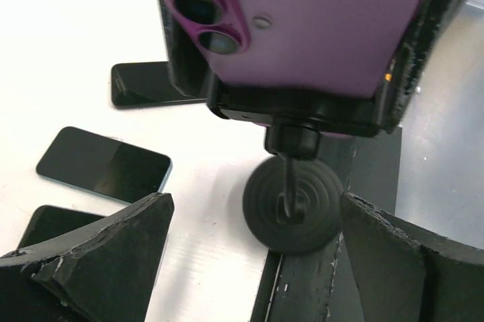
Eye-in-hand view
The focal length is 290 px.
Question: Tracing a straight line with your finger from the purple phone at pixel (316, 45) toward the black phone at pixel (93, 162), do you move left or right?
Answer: left

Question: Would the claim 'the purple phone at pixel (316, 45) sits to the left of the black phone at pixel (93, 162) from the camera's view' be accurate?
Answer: no

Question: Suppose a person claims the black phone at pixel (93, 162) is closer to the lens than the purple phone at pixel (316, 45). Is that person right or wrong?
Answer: wrong

